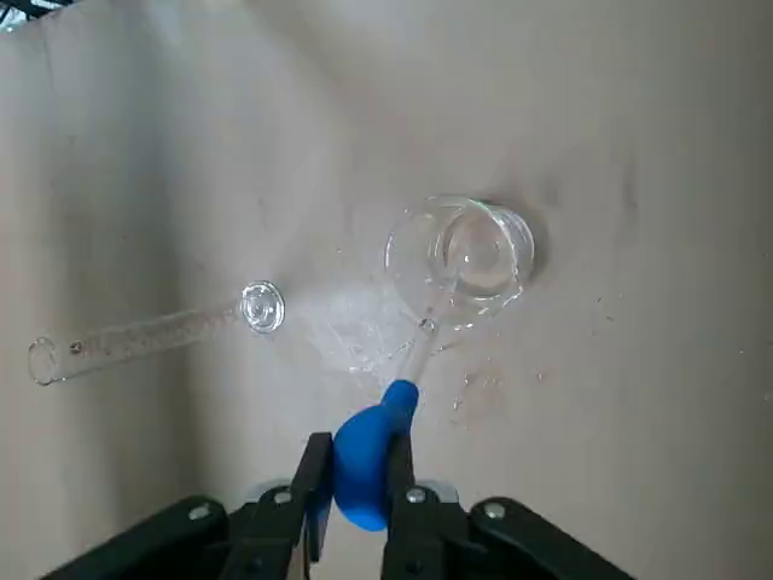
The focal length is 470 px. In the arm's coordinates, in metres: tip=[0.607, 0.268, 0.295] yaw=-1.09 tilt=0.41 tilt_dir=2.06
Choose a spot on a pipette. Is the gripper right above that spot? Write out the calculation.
Pipette: at (366, 459)
Where the gripper would land: (508, 316)
Error right in the picture ≈ 0.009 m, after correcting for the viewing angle (in raw pixels, the point is left of the landing spot)
Error up in the picture ≈ 0.007 m, after correcting for the viewing angle (in raw pixels, the point is below the landing spot)
Picture right, in the arm's axes = (cos(yaw), sin(yaw)) = (cos(-1.09), sin(-1.09)) = (0.462, -0.887)
Picture up, in the arm's axes = (-sin(yaw), cos(yaw)) = (0.887, 0.462)
Move = error right × picture right + error up × picture up = 0.009 × (0.462, -0.887) + 0.007 × (0.887, 0.462) = (0.010, -0.005) m
Goal = tip + move = (0.607, 0.268) + (0.010, -0.005) = (0.617, 0.263) m
Length of the move = √(0.010² + (-0.005)²) = 0.011 m
Lined up (within 0.02 m)? 0.011 < 0.02, so yes
